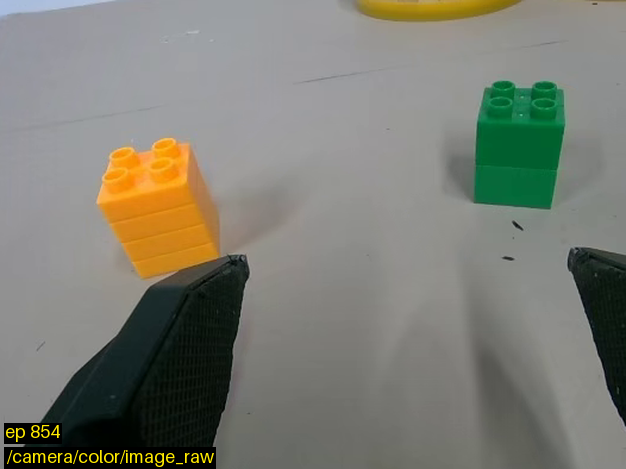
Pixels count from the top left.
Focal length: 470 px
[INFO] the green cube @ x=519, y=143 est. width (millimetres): 30
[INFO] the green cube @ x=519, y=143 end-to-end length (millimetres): 45
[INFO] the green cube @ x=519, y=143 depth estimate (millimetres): 168
